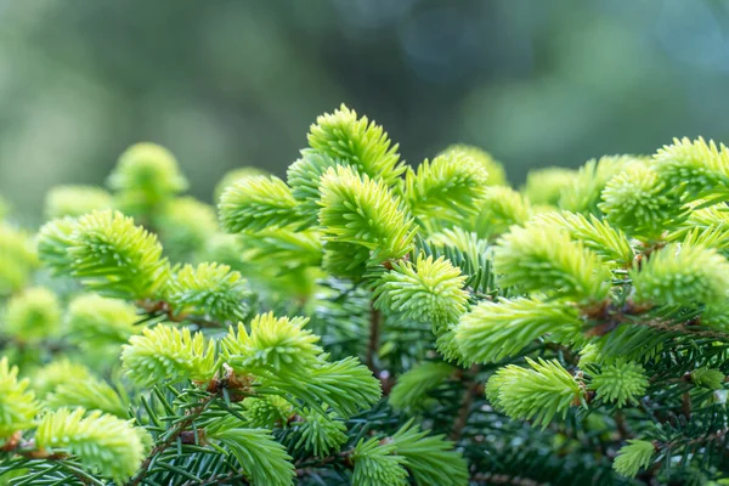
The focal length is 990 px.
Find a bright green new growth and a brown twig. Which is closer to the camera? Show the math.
Bright green new growth: pixel (105, 254), depth: about 30.8 cm
Brown twig: pixel (373, 340), depth: about 35.5 cm
Comparison: 30.8 < 35.5
Closer to the camera: bright green new growth
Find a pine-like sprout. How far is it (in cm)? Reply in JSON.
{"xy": [513, 327], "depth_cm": 25.2}
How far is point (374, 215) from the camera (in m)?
0.28
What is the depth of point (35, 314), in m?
0.42
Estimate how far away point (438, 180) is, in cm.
30.7
